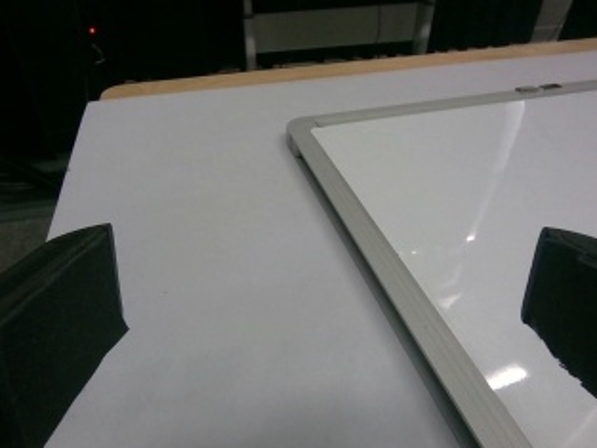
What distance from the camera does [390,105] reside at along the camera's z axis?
37.2 cm

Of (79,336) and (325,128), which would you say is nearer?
(79,336)

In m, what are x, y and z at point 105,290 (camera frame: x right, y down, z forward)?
(-0.038, 0.013, 0.080)

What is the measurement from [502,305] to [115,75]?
190.7cm

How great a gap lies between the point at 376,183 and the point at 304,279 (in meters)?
0.087

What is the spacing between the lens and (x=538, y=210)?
0.244 m

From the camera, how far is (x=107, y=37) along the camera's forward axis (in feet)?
5.658

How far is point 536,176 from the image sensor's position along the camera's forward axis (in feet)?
0.891

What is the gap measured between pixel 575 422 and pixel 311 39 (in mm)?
1758

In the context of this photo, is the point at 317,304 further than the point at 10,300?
Yes

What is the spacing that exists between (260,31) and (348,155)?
5.082 feet

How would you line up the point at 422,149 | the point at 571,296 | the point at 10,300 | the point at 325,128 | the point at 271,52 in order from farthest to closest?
the point at 271,52, the point at 325,128, the point at 422,149, the point at 571,296, the point at 10,300

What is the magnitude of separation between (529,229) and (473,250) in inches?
1.57

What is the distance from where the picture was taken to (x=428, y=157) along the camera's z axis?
0.288 metres

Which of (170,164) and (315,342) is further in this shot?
(170,164)

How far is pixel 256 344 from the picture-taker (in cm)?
18.1

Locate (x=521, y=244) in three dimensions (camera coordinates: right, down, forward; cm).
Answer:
(11.7, 1.1, 22.1)

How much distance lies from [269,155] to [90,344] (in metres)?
0.244

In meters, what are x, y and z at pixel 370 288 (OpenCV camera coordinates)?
(0.035, 0.032, 0.206)

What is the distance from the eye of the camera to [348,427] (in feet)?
0.503

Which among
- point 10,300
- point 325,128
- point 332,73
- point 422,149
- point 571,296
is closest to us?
point 10,300

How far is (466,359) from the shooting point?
16.4 cm

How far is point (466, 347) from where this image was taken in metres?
0.173
